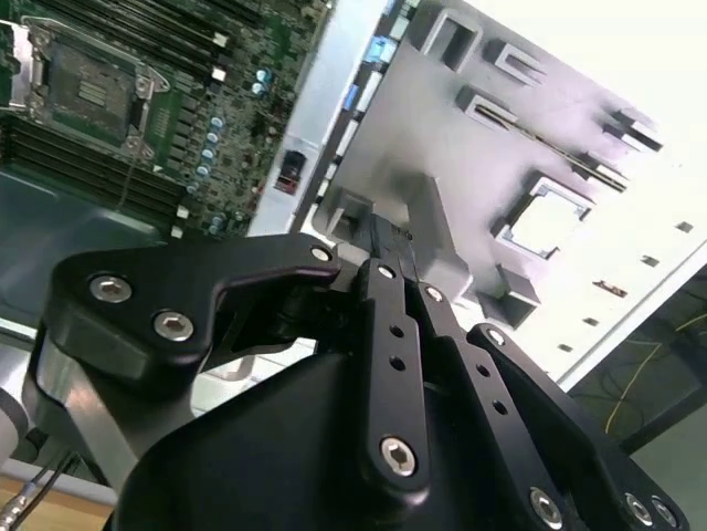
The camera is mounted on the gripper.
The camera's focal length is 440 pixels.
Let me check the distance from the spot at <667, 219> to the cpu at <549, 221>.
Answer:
11.4 centimetres
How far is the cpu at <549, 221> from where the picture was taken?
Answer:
36.0 centimetres
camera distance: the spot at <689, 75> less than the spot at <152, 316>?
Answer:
no
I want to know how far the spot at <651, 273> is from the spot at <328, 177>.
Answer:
31.4 centimetres
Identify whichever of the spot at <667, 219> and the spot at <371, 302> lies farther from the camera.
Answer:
the spot at <667, 219>
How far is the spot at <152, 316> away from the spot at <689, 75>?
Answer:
39.9 centimetres
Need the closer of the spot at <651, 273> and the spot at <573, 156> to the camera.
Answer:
the spot at <573, 156>
